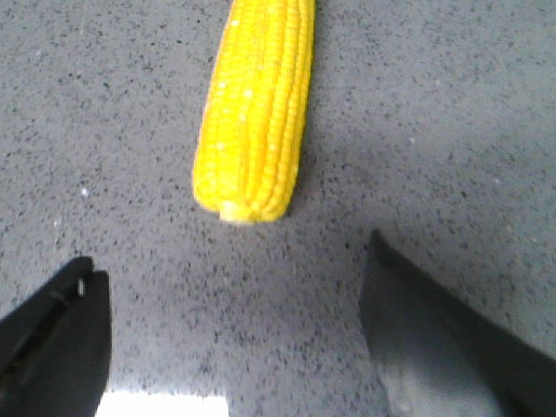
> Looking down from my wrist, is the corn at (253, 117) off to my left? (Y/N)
N
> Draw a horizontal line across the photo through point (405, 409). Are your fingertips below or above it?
above
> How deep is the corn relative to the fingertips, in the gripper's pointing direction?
~144 millimetres
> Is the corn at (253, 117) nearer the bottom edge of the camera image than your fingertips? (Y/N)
N
